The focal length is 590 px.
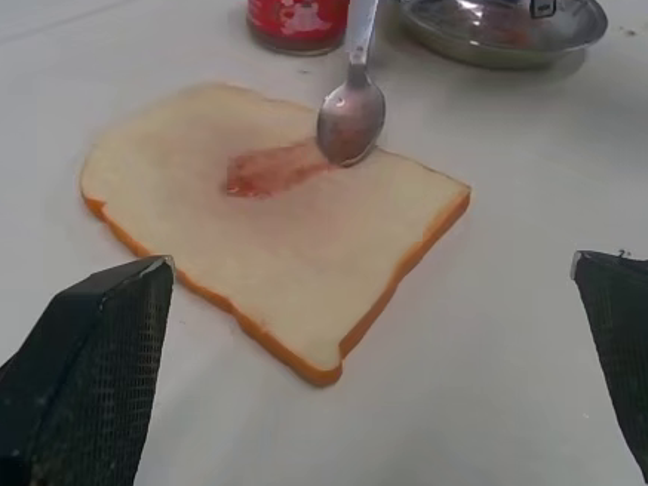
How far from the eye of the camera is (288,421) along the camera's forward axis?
0.17 m

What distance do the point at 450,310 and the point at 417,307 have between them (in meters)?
0.01

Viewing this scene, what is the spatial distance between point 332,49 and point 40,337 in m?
0.28

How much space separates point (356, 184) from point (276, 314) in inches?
2.82

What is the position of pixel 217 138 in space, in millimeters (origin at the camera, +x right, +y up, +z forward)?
(-45, 44, 247)

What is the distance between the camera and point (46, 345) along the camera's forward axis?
0.07 m

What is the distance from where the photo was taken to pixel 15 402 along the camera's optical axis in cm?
6.2

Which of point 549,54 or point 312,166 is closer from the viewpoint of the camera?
point 312,166

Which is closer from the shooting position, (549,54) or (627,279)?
(627,279)

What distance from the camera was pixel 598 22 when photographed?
33.3 centimetres

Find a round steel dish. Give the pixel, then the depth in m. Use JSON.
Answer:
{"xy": [498, 9], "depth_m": 0.375}

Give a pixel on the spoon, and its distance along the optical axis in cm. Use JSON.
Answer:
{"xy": [353, 120], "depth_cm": 23.8}

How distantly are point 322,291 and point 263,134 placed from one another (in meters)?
0.09

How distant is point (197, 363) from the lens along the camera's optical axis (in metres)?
0.18

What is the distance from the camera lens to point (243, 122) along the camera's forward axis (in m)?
0.26

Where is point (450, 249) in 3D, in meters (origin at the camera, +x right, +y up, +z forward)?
(0.049, -0.003, 0.230)

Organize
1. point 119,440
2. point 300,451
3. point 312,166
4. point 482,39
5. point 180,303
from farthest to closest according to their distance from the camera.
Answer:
point 482,39, point 312,166, point 180,303, point 300,451, point 119,440

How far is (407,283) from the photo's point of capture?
0.706 ft

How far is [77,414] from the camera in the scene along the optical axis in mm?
66
